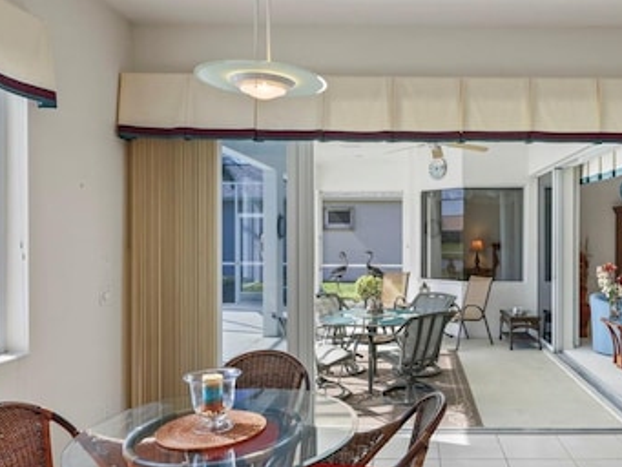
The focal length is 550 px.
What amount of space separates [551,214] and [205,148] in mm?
4631

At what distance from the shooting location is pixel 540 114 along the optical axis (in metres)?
3.36

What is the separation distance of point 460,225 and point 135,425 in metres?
5.90

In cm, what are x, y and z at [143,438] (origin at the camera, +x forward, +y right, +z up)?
(217, -59, -75)

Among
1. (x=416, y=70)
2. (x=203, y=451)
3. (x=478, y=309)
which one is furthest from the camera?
(x=478, y=309)

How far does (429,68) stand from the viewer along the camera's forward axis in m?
3.62

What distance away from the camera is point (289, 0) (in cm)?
338

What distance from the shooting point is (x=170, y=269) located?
3.90 metres

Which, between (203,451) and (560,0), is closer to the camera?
(203,451)

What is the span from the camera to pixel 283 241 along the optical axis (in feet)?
13.3

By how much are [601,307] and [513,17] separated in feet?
13.2

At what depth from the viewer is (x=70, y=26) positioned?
336cm

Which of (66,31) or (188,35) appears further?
(188,35)

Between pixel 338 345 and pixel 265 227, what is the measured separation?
2907 mm

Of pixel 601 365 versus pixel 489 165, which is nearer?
pixel 601 365

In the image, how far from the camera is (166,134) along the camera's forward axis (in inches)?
146

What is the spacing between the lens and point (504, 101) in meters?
3.40

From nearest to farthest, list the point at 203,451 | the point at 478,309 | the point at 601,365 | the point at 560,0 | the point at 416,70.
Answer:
the point at 203,451, the point at 560,0, the point at 416,70, the point at 601,365, the point at 478,309

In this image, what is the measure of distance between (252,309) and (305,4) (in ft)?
6.91

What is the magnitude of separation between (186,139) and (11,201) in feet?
3.59

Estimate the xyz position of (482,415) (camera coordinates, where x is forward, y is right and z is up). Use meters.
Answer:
(4.24, 1.38, -1.46)

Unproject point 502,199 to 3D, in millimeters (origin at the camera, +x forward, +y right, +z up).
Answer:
(7362, 2675, 471)

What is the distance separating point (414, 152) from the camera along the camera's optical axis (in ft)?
26.7
